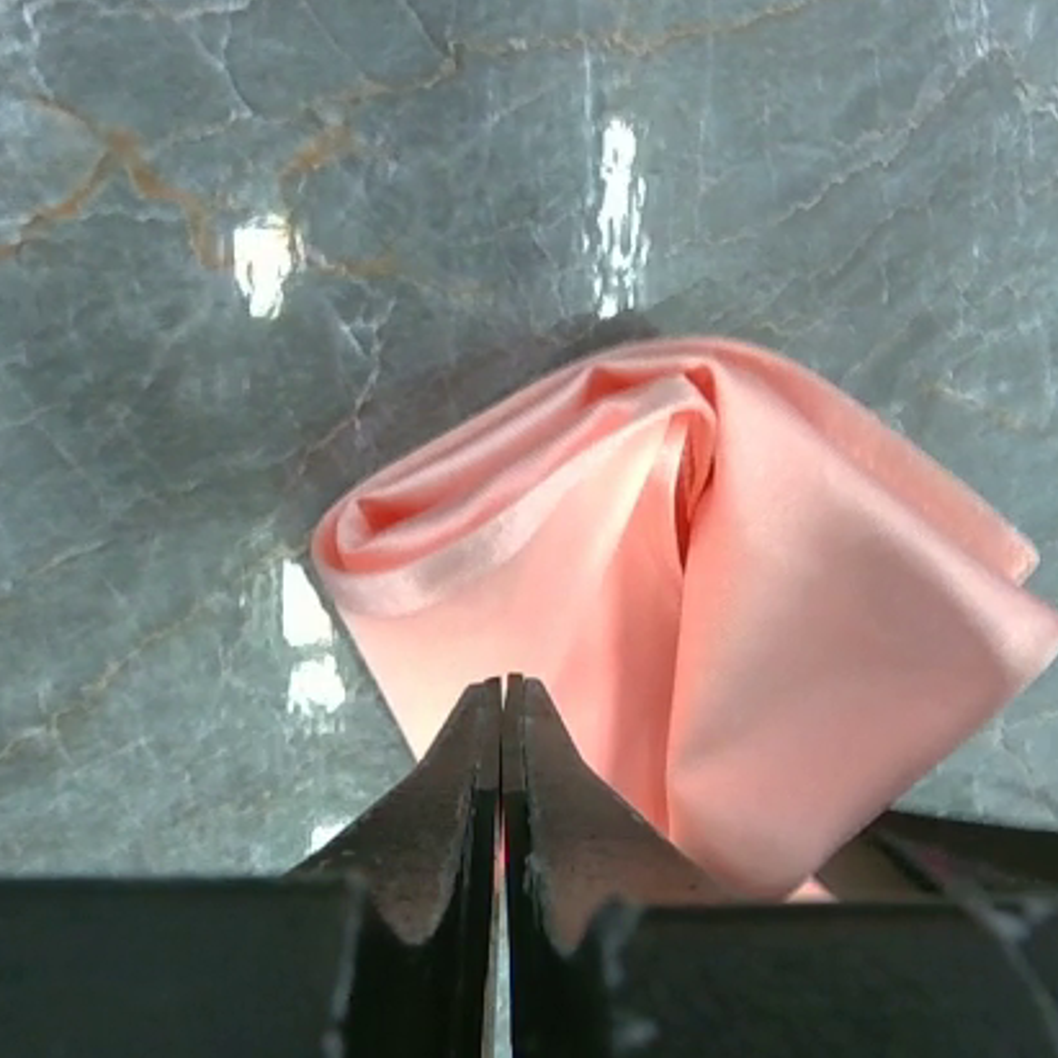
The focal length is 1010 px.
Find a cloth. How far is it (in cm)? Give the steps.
Position in the image: (765, 611)
Edge pixels: (506, 401), (871, 817)
Size in the image = √((871 - 506)² + (817 - 401)²) = 553 px
Actual size ≈ 10.6 cm
Depth = focal length · actual size / size in the image = 1010 · 10.6 / 553 = 19.4 cm
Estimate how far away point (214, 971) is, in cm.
3.3
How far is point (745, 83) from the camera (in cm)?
18.3
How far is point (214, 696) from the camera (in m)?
0.18
